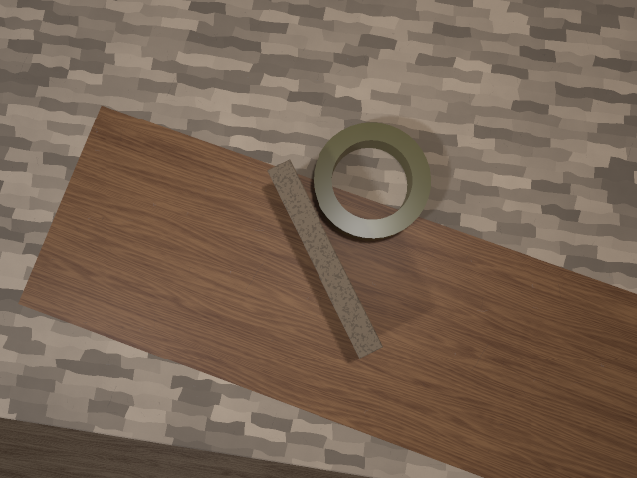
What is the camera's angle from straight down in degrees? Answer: 5°
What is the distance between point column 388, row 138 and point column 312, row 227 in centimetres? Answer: 12.0 cm
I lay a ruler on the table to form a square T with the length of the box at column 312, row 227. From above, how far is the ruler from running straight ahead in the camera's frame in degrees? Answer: 64°
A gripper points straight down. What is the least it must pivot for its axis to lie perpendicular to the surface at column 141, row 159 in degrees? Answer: 0°
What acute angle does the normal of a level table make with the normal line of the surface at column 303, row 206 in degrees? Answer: 0°
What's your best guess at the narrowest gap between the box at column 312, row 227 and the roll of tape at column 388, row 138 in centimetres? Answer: 0.8 cm
